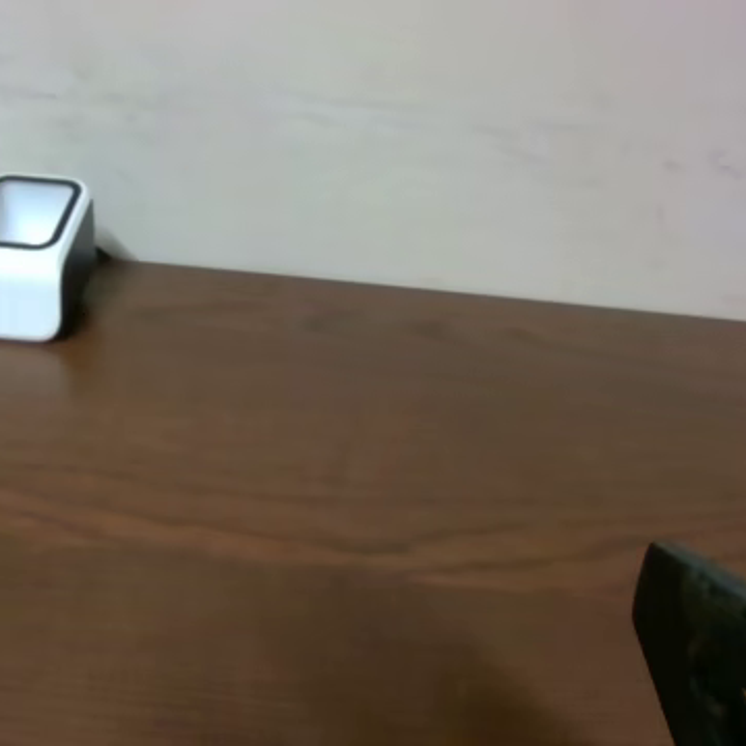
Determine if the end effector, advanced 0.8 m along its pointing direction, would still be short of the small white scanner located at (19, 249). Answer yes or no. Answer: No
What's the left-right separation from the fingertips to the small white scanner located at (19, 249)? Use a full sentence. Answer: The horizontal offset in the image from the tool tip to the small white scanner located at (19, 249) is 0.183 m to the left.
